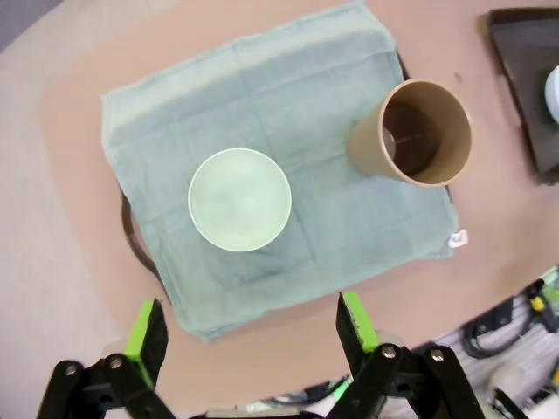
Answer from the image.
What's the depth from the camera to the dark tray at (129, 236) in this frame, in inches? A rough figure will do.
around 15 in
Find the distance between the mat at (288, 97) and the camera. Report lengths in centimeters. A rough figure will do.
around 38 cm
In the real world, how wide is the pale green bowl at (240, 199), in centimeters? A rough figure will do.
around 12 cm
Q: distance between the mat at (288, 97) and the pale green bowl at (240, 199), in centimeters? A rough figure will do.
around 14 cm
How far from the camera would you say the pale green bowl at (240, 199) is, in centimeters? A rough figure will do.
around 39 cm
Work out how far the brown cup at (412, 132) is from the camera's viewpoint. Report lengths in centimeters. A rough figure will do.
around 35 cm
